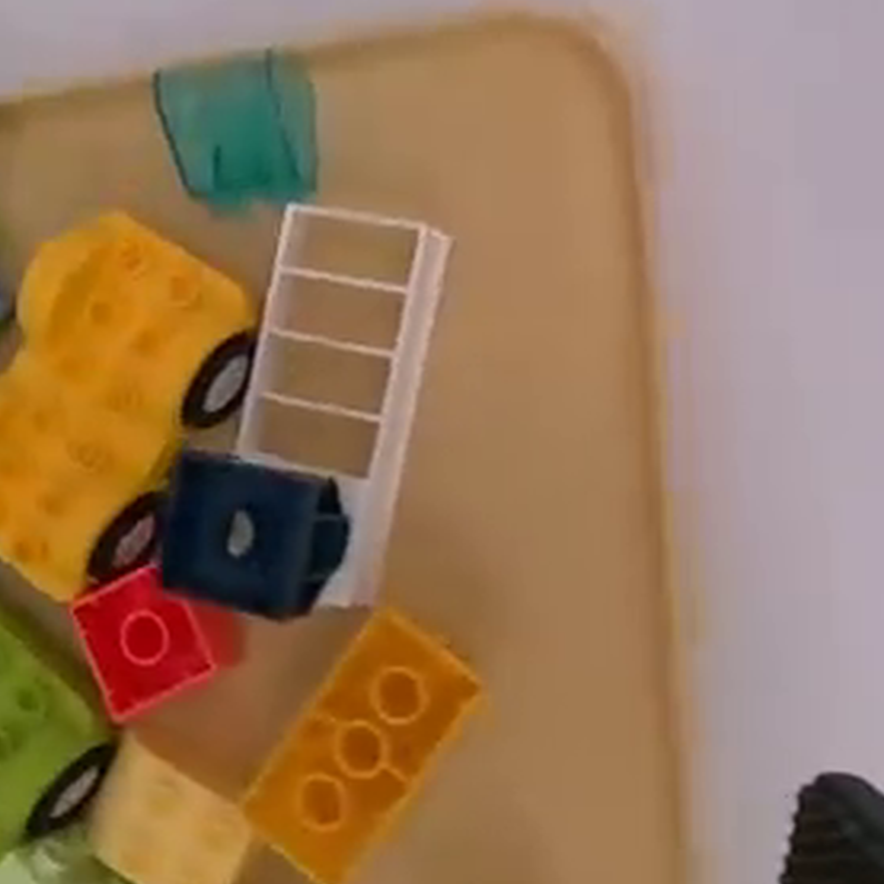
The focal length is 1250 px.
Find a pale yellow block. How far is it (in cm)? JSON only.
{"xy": [173, 824], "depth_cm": 31.9}
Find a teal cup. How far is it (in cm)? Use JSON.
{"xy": [240, 132], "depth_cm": 32.6}
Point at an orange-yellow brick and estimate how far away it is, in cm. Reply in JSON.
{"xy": [362, 748], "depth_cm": 30.5}
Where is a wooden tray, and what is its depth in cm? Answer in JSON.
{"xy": [585, 585], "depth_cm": 30.6}
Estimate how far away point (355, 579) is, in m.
0.313
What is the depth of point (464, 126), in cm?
32.5
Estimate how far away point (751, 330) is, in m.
0.301
